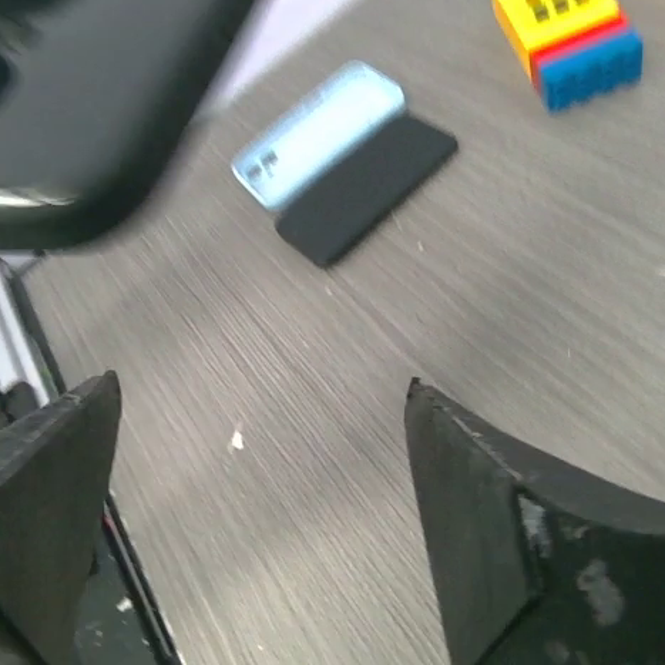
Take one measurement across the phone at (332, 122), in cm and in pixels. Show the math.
Real span ~ 15.6 cm
Edge pixels: (247, 189), (388, 78)
Span in the image = sqrt((388 - 247)**2 + (189 - 78)**2) = 179 px
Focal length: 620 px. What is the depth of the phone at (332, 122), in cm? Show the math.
Distance = focal length * real span / span in the image = 620 * 15.6 / 179 = 54.0 cm
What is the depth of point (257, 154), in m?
0.562
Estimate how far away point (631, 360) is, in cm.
34.2
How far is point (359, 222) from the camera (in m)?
0.466
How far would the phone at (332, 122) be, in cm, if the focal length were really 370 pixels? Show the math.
Distance = focal length * real span / span in the image = 370 * 15.6 / 179 = 32.2 cm
